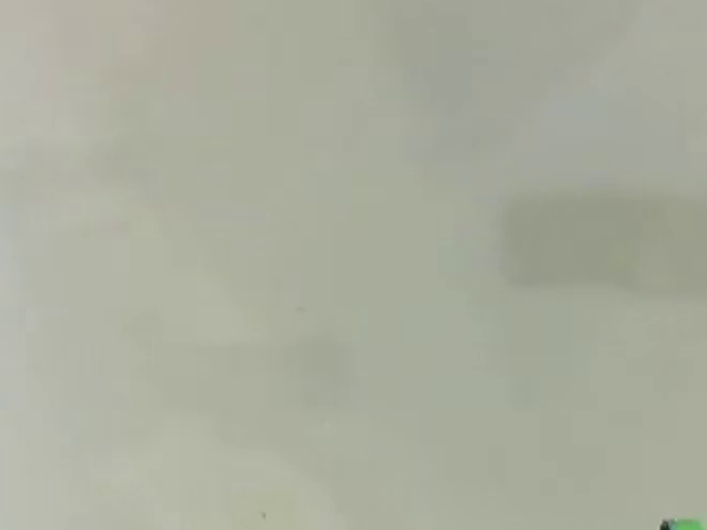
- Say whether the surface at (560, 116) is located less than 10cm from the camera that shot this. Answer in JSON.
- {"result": false}
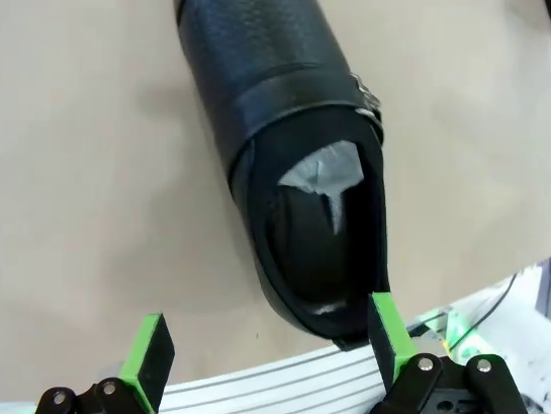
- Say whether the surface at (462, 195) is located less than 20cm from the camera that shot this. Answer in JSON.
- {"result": false}
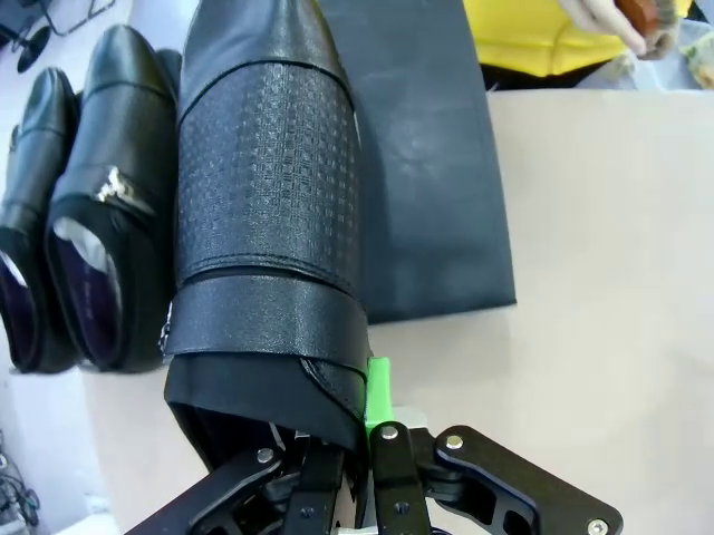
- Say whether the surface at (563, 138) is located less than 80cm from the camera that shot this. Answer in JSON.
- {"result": true}
